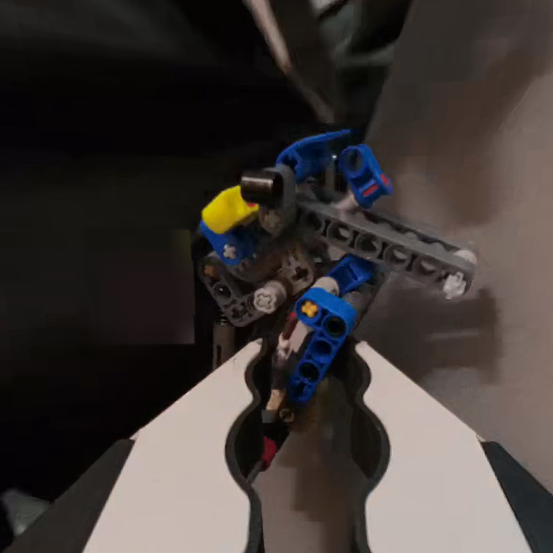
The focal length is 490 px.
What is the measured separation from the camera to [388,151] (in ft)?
0.84

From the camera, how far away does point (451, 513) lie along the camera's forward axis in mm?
70

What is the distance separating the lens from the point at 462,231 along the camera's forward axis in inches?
7.17

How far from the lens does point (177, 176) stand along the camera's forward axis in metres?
0.29

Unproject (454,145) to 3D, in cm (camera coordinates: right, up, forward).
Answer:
(7.4, 5.1, 21.2)

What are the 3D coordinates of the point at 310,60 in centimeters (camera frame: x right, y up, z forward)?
(1.3, 6.9, 18.5)

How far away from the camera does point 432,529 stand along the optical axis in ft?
0.22

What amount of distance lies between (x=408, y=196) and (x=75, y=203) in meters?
0.16

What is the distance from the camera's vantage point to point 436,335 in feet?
0.55

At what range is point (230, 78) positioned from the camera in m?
0.29

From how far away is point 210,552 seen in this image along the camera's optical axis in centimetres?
6.5

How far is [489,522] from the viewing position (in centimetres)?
6.8

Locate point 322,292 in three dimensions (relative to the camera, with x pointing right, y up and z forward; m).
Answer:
(0.012, -0.005, 0.127)
